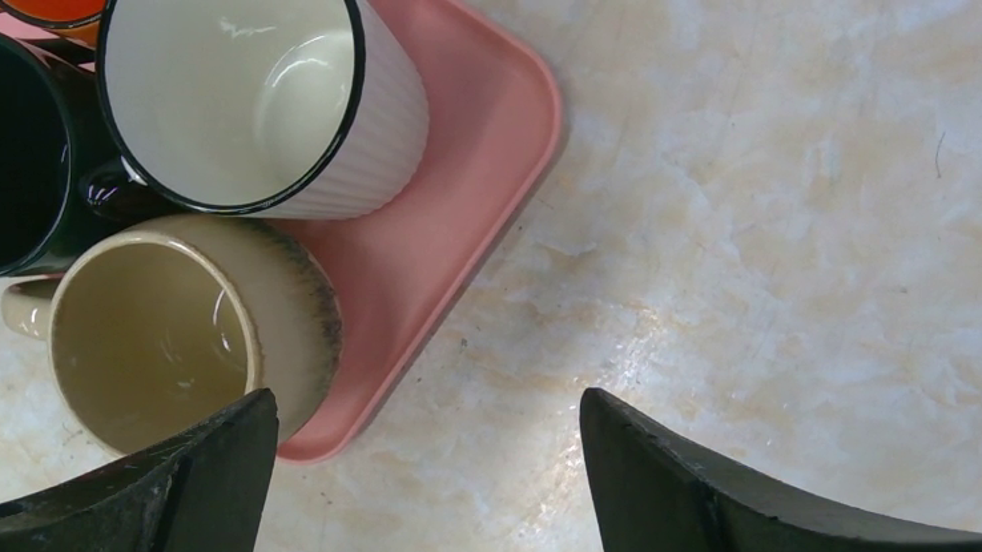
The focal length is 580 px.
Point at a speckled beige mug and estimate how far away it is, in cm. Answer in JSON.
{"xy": [186, 318], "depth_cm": 24.3}
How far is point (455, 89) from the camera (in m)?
0.253
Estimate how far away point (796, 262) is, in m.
0.237
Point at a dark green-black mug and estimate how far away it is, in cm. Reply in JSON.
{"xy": [5, 185], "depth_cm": 24.3}
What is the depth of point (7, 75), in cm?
21.5
